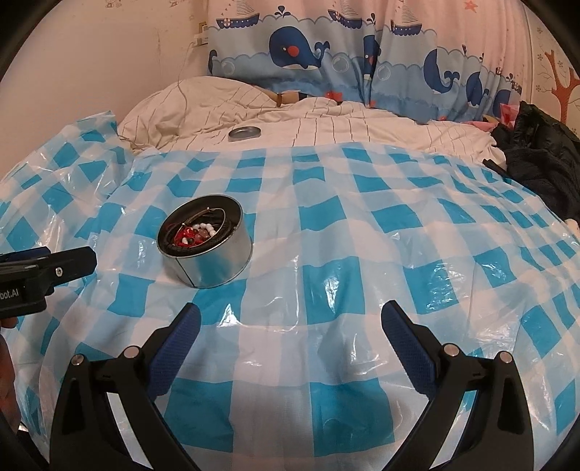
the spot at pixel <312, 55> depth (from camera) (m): 0.709
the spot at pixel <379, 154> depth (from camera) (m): 0.435
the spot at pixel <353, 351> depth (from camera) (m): 0.144
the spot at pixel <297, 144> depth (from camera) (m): 0.529
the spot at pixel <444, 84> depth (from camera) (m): 0.617
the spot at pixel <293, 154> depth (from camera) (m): 0.449
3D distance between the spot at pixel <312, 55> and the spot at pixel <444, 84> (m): 0.605
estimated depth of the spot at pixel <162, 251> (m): 0.189
